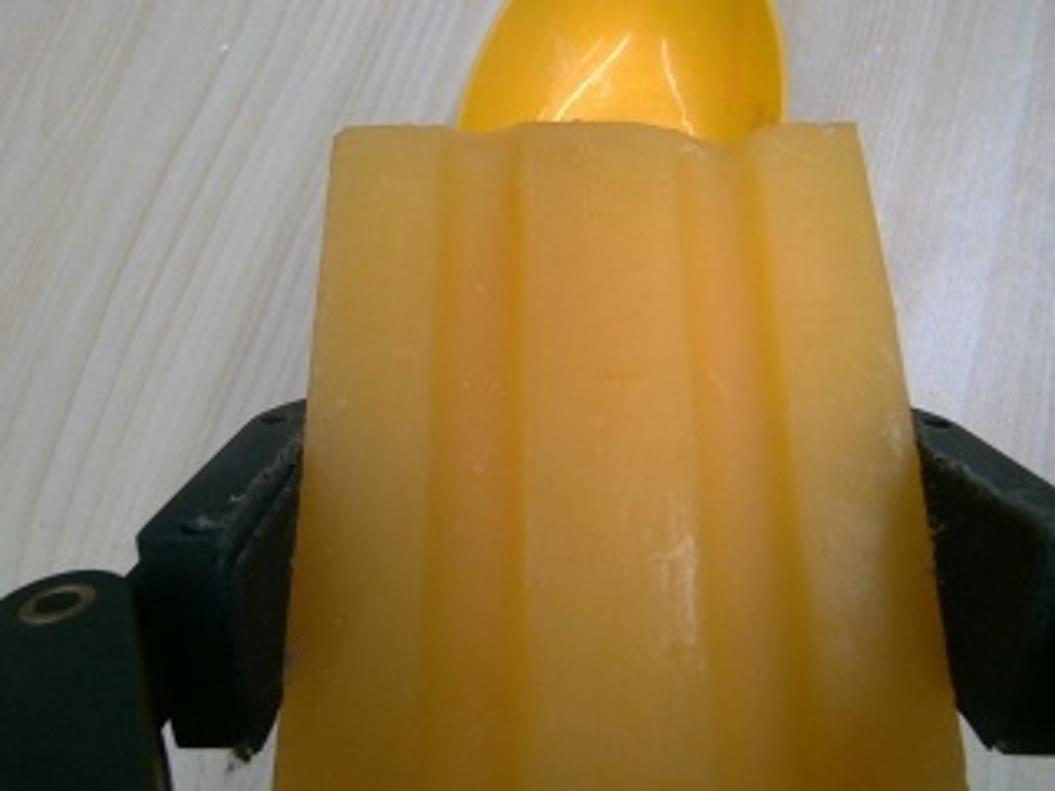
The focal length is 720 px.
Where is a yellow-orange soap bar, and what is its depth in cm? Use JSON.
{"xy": [614, 604], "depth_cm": 7.3}
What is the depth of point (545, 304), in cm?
8.1
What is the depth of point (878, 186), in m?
0.220
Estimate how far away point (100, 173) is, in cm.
24.7
